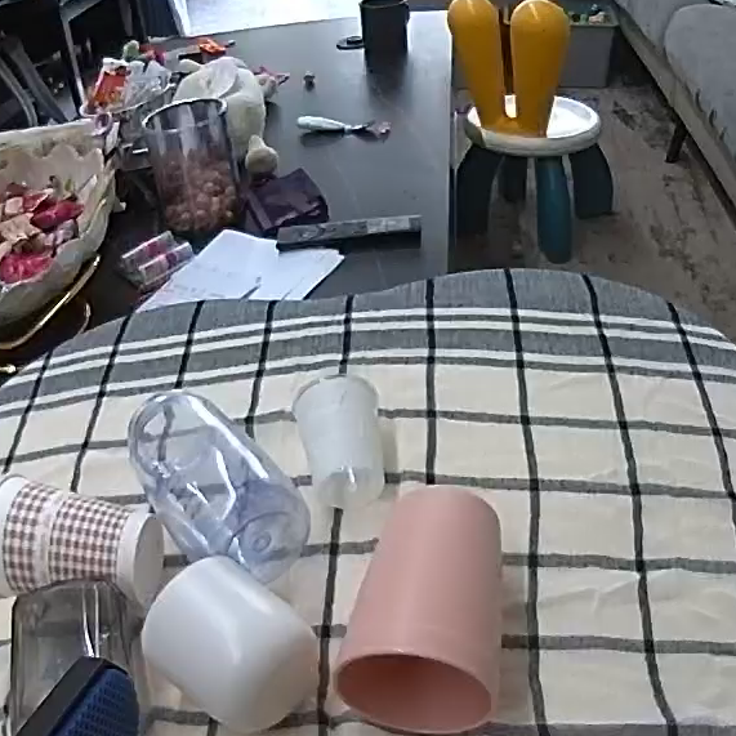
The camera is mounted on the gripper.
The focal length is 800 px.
### I'm trying to tell which is farther from the camera, the pink cup at pixel (407, 634) or the paper cup at pixel (43, 536). Reply in plain English.
The paper cup is the farther one.

### Find the depth of the white cup at pixel (222, 634). Reply in plain English.
It's roughly 33.3 centimetres from the lens.

### The white cup at pixel (222, 634) from the paper cup at pixel (43, 536), distance? Reply in plain English.
About 12.5 centimetres.

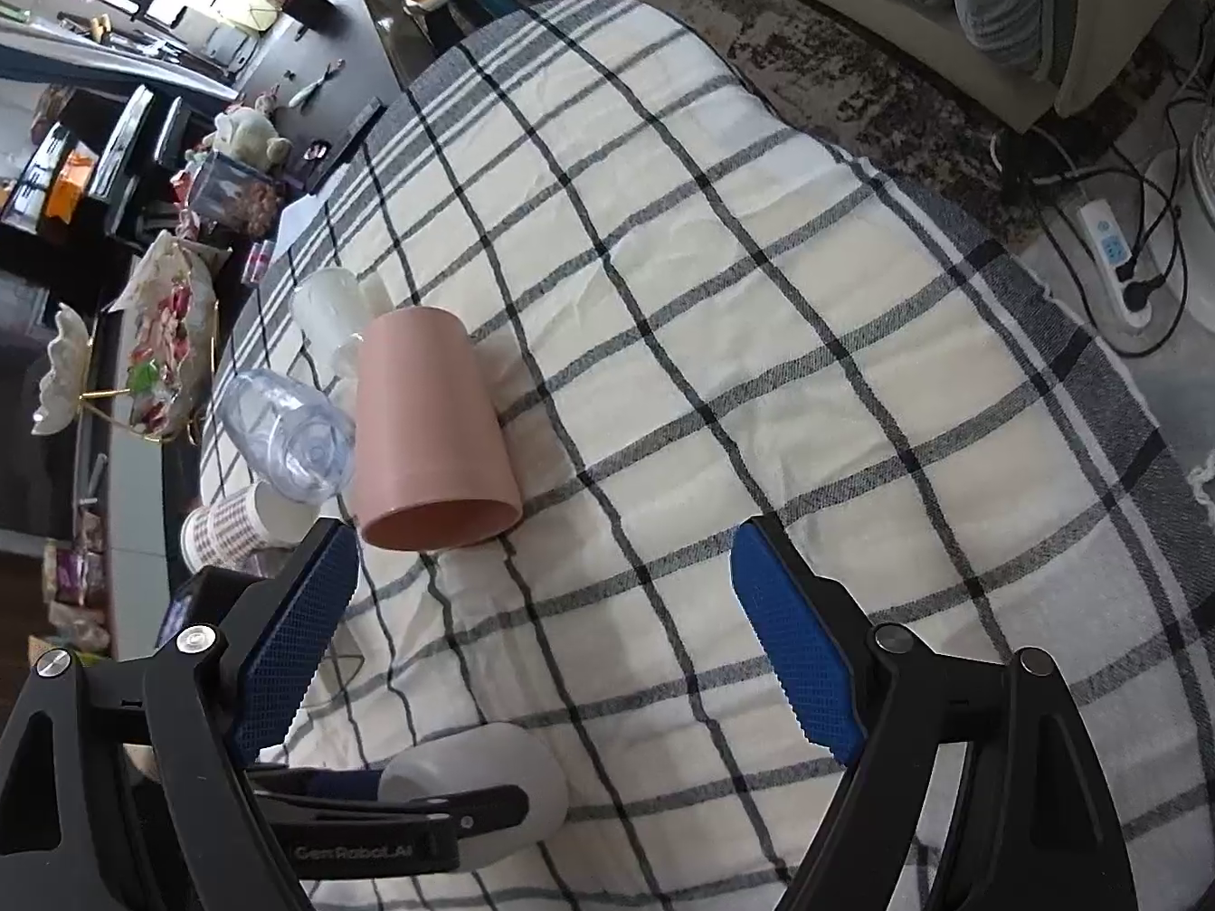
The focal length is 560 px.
### Find the depth of the pink cup at pixel (432, 466). Reply in plain English.
It's roughly 21.8 centimetres from the lens.

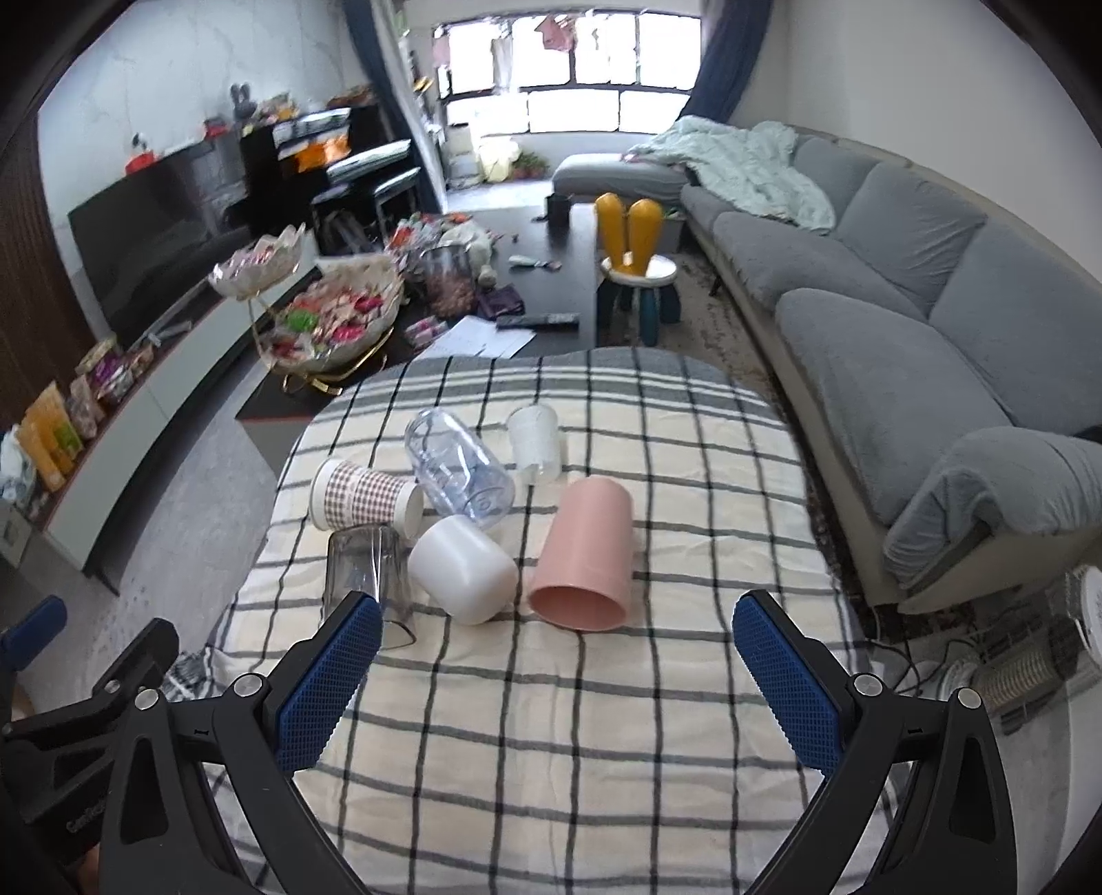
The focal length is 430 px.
### Find the depth of the paper cup at pixel (350, 495). Reply in plain English.
It's roughly 33.3 centimetres from the lens.

